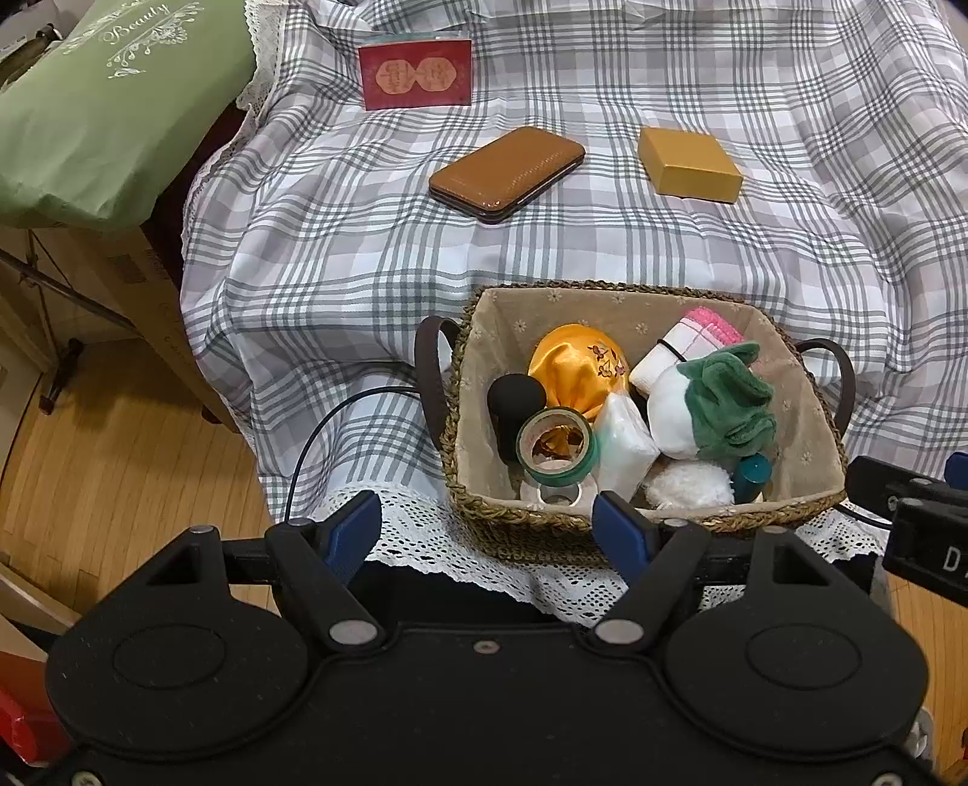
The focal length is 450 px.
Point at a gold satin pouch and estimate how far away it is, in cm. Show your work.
Location: (575, 366)
Endpoints: (547, 400), (610, 337)
Size in the image = √((610 − 547)² + (400 − 337)²) = 89 px
Real size ≈ 6.3 cm
Distance from the camera = focal length × real size ÷ size in the image = 450 × 6.3 ÷ 89 = 31.9 cm
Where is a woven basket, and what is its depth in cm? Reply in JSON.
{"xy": [544, 541], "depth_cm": 21.2}
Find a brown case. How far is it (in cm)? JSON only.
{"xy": [506, 173], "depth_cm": 35.5}
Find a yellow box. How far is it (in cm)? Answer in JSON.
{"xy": [690, 164], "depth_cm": 34.2}
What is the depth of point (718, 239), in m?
0.319
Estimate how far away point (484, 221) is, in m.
0.345
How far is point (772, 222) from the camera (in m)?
0.343
